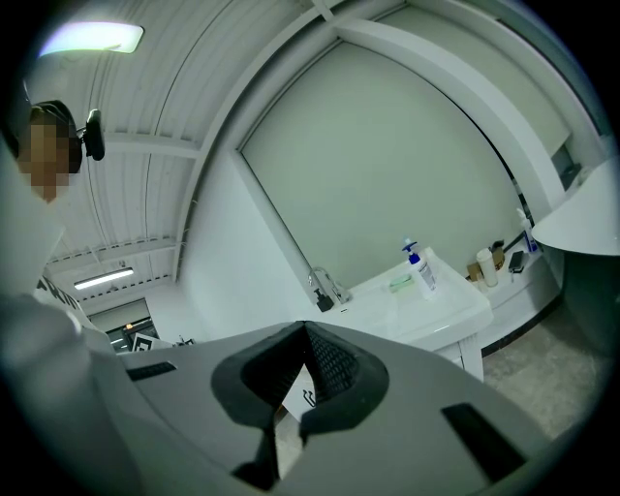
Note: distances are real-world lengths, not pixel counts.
Input: Could you work out the distance between point x=409, y=303 and point x=428, y=158?
Output: 31.4 inches
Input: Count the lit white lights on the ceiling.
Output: Two lights.
Input: Estimate how far point x=353, y=277 lies from point x=215, y=188 in the physical scene.
Output: 63.1 inches
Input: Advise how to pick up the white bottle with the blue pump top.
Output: Grip it around the body and keep it upright, without pressing down on the pump.
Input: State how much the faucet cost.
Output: Can't tell the price from the photo.
Input: If you stretched a string from point x=380, y=138 straight to the sink located at x=417, y=301, how long would it be?
Output: 35.7 inches
